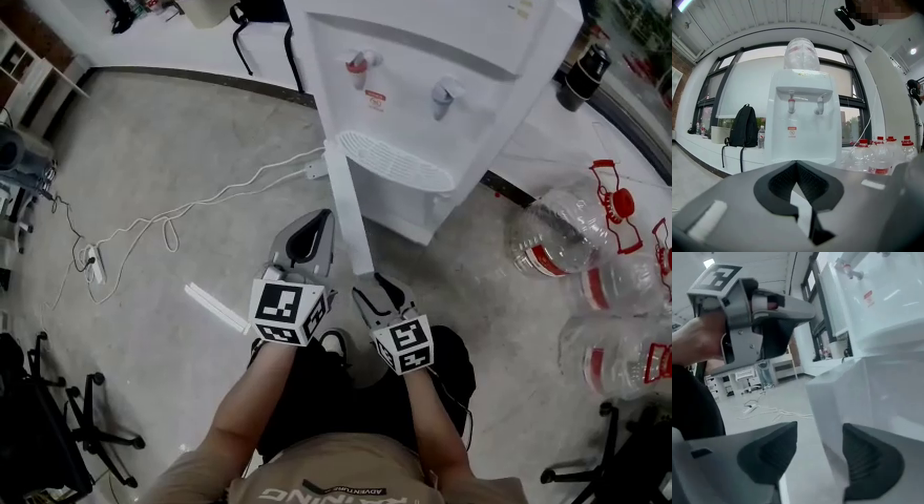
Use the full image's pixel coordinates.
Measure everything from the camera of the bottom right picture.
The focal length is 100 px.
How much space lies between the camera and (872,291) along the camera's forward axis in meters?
0.177

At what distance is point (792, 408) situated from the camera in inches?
41.70

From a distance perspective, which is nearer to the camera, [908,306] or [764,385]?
[908,306]

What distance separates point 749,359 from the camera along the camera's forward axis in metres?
0.127

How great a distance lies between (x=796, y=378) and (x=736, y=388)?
189.4cm

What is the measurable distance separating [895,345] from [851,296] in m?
0.224

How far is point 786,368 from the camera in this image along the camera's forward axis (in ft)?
11.530

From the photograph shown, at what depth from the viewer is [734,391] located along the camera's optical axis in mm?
3098

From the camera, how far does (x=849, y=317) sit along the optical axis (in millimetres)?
270

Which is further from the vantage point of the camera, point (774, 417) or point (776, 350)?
point (774, 417)

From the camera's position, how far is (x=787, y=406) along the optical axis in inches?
44.98

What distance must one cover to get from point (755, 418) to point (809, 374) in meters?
1.843

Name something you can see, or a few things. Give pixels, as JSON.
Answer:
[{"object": "door", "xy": [875, 394]}]

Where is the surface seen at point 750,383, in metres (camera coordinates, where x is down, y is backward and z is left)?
(0.159, -3.072, 1.423)

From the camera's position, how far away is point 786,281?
2.344 meters

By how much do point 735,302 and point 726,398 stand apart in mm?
3371

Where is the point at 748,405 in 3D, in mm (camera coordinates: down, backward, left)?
(379, -1397, 689)

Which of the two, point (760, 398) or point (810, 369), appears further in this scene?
point (810, 369)
